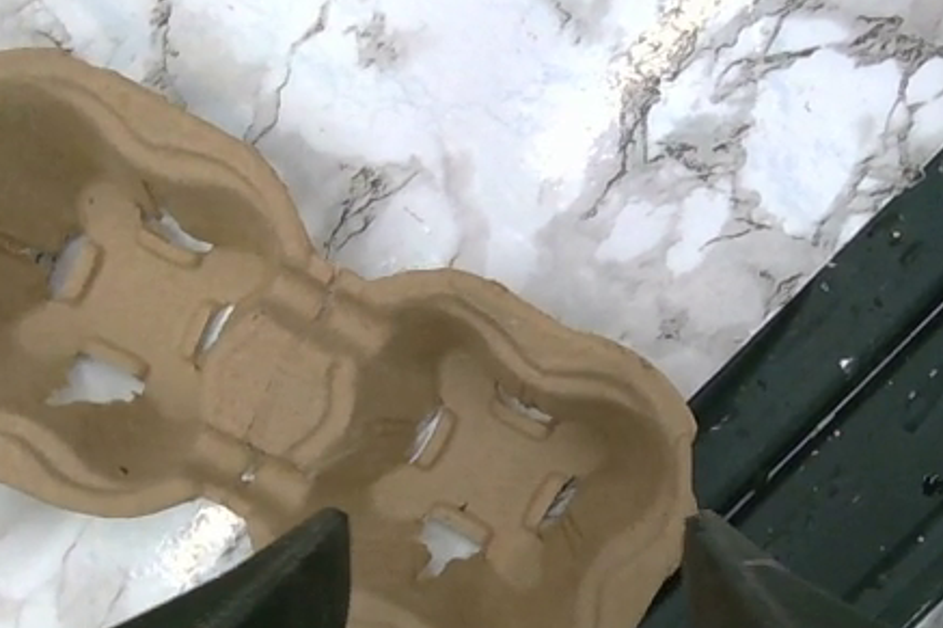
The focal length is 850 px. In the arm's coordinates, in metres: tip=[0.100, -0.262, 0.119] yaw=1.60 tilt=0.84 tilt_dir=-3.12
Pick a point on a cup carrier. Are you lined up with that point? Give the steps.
Cup carrier: pixel (270, 383)
Going straight down, the gripper lands at: (533, 476)
Offset right in the image ≈ -0.064 m
Offset up in the image ≈ 0.027 m
Image right, in the arm's axes = (cos(yaw), sin(yaw)) = (cos(1.60), sin(1.60)) = (-0.029, 1.000)
Image up, in the arm's axes = (-sin(yaw), cos(yaw)) = (-1.000, -0.029)
Move = offset right · image right + offset up · image up = -0.064 · (-0.029, 1.000) + 0.027 · (-1.000, -0.029) = (-0.025, -0.065) m
Goal = tip + move = (0.100, -0.262) + (-0.025, -0.065) = (0.075, -0.327) m
Length of the move = √((-0.025)² + (-0.065)²) = 0.070 m
Lined up (within 0.02 m)? 0.070 ≥ 0.02, so no
